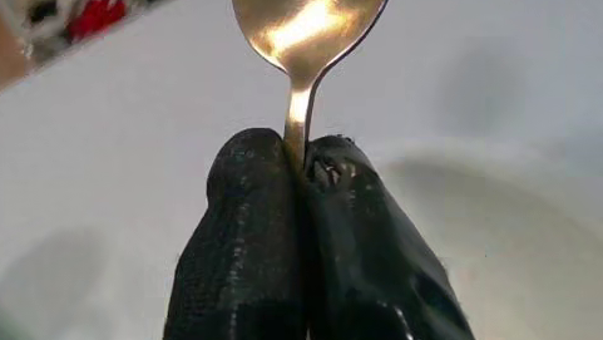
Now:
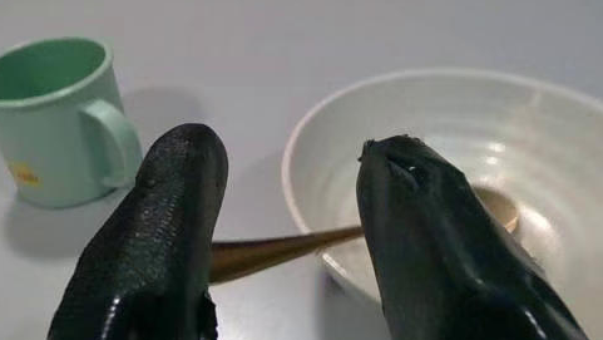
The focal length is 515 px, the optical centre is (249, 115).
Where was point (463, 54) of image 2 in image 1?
[367, 81]
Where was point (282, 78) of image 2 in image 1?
[183, 180]
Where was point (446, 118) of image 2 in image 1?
hidden
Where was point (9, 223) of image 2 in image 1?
out of view
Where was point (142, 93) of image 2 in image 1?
[35, 253]
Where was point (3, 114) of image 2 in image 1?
out of view
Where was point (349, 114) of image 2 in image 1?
hidden
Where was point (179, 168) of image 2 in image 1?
on the gripper
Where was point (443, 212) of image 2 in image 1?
on the gripper
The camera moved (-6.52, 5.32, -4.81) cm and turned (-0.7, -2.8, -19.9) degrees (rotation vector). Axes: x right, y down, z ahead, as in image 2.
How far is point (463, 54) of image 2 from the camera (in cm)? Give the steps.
Same point in image 1: (367, 81)
Lens distortion: small
With the camera's turn undone = (367, 81) rotated by (0.7, 2.8, 19.9) degrees = (399, 121)
Parallax in y = 121 - 54 = 67 px
Pixels from centre = 121 - 115 = 6 px
Depth = (focal length * move down - pixels from centre * move ahead) / parallax = (515 * 5.32 - 6 * (-4.81)) / 67 = (2739.8 - (-28.86)) / 67 = 2768.66 / 67 = 41.3 cm
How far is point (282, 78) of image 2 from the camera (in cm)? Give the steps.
Same point in image 1: (183, 180)
Lens distortion: small
With the camera's turn undone = (183, 180) rotated by (0.7, 2.8, 19.9) degrees = (191, 152)
Parallax in x = 191 - 282 = -91 px
Pixels from centre = 191 - 249 = -58 px
Depth = (focal length * move right - pixels from centre * move ahead) / parallax = (515 * (-6.52) - (-58) * (-4.81)) / (-91) = (-3357.8 - 278.98) / (-91) = -3636.78 / (-91) = 40.0 cm
